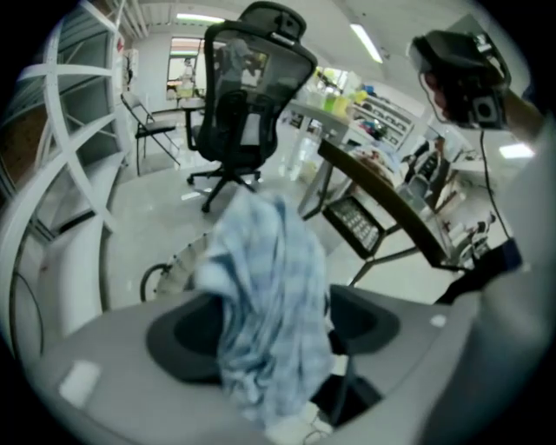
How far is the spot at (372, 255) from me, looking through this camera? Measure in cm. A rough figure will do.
57 cm
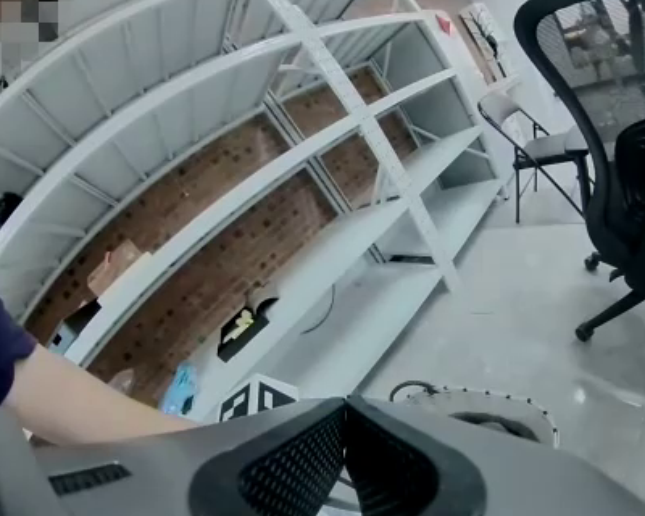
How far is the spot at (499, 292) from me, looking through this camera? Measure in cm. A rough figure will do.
98 cm
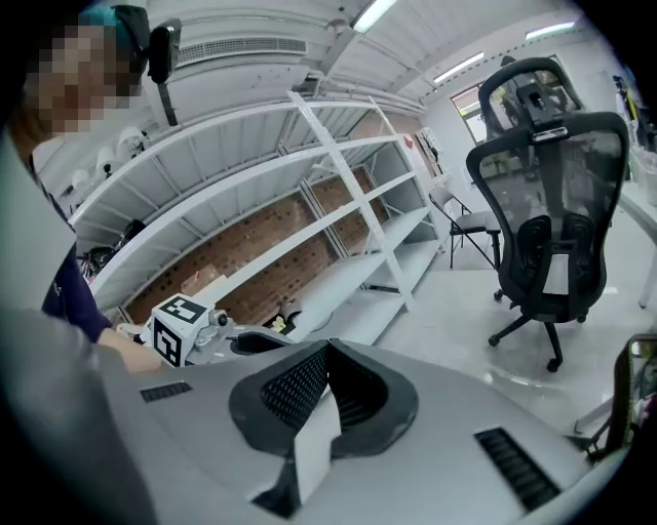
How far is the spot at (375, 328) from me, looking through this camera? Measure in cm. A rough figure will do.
106 cm
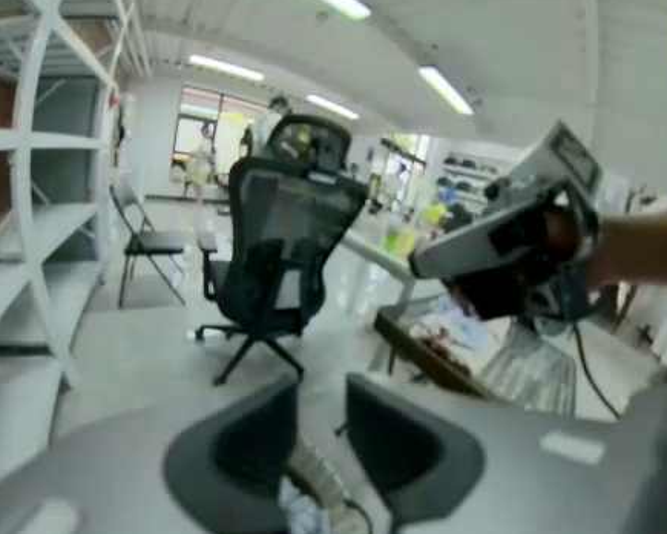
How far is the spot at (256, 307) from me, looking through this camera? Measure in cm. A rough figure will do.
85 cm
